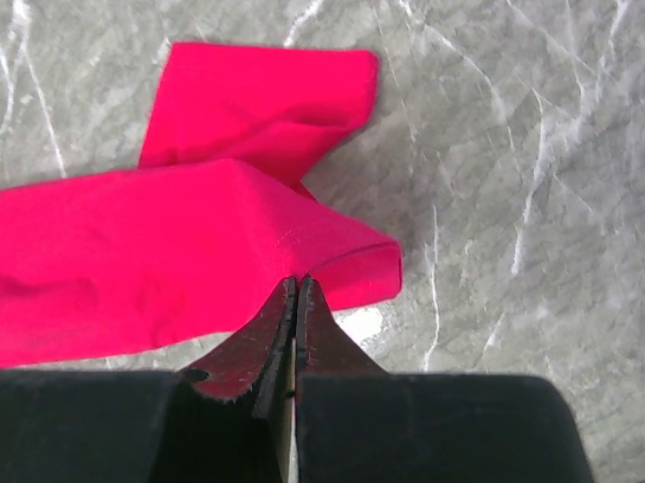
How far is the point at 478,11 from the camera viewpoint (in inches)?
9.23

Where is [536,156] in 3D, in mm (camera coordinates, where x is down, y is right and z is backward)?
(-44, 111, -242)

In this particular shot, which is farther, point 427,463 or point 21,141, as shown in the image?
point 21,141

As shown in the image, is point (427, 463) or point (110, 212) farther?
point (110, 212)

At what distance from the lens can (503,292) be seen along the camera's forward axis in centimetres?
25.9

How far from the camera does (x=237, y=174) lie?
0.263m

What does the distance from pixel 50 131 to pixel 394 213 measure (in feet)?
0.754

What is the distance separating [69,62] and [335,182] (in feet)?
0.613

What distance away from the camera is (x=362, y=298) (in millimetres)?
258

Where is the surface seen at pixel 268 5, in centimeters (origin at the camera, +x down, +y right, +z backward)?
(-13.2, -3.0, -25.6)

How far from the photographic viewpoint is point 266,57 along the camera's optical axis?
0.259m

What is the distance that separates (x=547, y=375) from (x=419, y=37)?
0.198 meters

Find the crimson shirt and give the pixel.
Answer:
(105, 258)

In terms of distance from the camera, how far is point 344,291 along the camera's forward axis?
0.251 metres

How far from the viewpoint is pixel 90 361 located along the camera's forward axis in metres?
0.329

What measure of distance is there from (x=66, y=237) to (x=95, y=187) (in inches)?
1.55

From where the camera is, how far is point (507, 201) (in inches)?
9.83

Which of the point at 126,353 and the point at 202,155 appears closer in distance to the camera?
the point at 202,155
